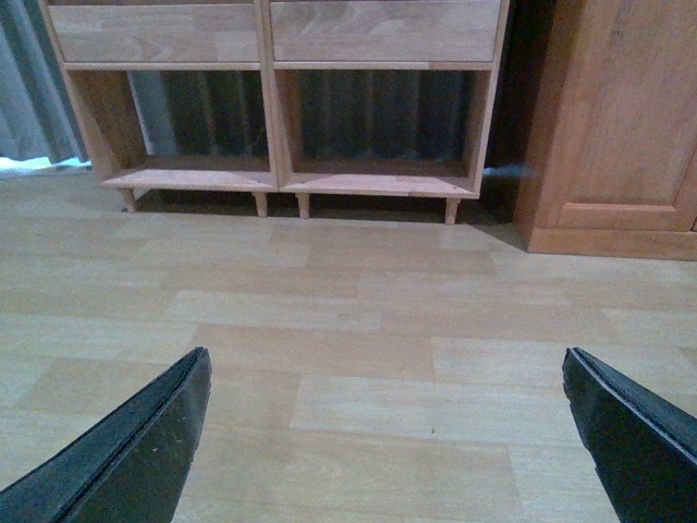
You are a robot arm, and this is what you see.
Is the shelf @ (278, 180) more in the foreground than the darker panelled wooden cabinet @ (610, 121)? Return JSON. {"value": false}
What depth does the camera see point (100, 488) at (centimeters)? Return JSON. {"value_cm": 6.3}
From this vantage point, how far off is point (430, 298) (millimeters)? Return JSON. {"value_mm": 1001}
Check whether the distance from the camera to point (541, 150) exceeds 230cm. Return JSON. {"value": false}
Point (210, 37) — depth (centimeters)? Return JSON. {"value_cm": 106.7}
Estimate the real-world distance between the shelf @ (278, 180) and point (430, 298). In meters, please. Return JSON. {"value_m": 0.592}
